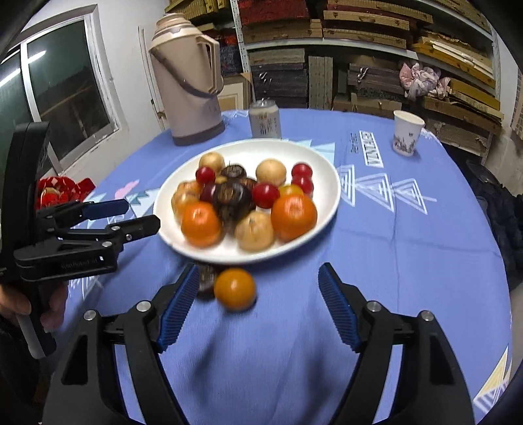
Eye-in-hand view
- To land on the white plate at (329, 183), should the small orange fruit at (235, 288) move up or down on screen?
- up
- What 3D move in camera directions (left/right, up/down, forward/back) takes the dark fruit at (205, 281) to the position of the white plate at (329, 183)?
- right by 14.5 cm; up by 10.6 cm; forward by 6.7 cm
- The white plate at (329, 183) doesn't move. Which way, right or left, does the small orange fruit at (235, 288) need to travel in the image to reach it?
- right
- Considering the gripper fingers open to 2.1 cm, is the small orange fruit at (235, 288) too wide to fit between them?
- yes
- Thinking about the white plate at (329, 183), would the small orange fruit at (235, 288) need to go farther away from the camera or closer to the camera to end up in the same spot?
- farther
